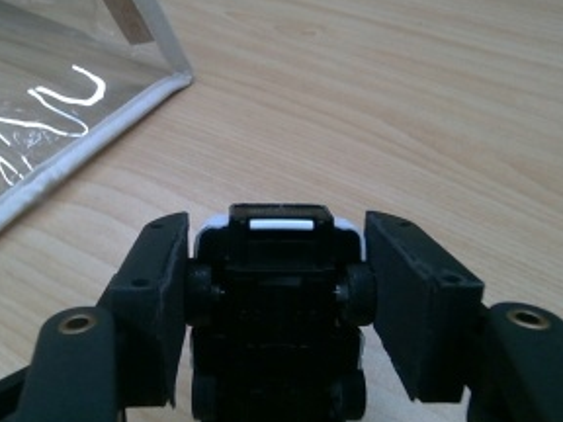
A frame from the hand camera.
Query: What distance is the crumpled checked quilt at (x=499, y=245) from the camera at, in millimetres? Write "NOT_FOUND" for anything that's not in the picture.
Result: NOT_FOUND
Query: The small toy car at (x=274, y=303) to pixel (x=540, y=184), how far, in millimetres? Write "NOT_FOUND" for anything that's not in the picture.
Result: approx. 165 mm
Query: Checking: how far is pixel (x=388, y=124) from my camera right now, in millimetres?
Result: approx. 223 mm
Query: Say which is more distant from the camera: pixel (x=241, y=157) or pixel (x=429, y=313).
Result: pixel (x=241, y=157)
